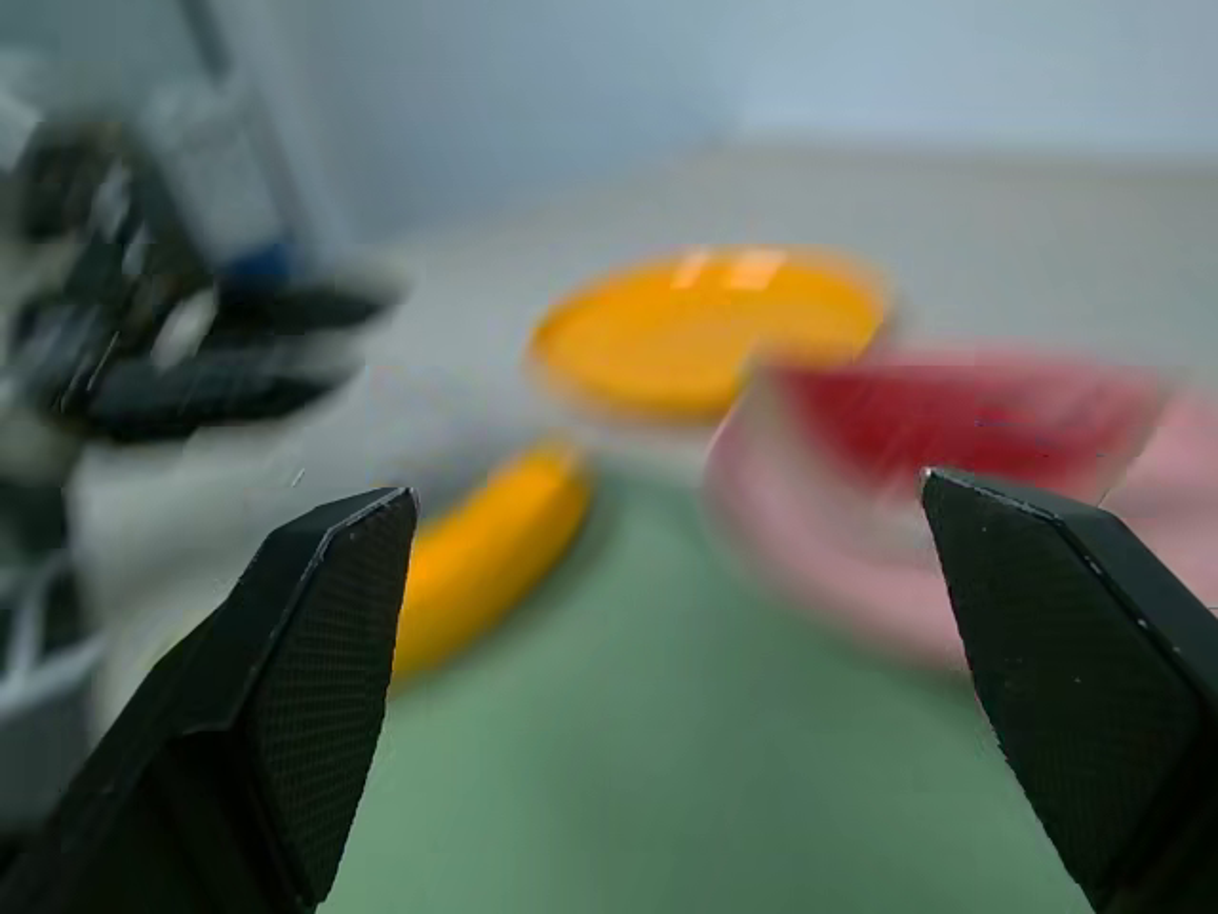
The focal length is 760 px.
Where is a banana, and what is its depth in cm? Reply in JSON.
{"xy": [480, 556], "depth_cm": 24.4}
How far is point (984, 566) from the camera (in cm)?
8.7
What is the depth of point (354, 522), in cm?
8.0
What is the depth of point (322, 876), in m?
0.07
